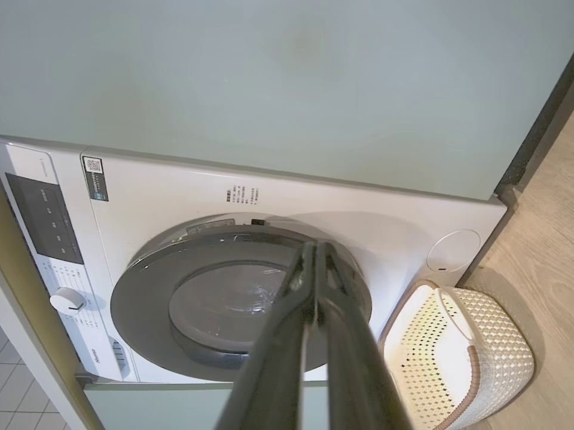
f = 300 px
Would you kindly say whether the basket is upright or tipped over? The basket is upright, with its opening facing up.
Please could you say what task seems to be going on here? Doing the laundry
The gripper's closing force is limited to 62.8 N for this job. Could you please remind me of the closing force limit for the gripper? The gripper's closing force limit is 62.8 N.
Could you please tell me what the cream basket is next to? A white washing machine
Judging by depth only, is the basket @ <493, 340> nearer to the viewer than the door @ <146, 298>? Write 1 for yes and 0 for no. 1
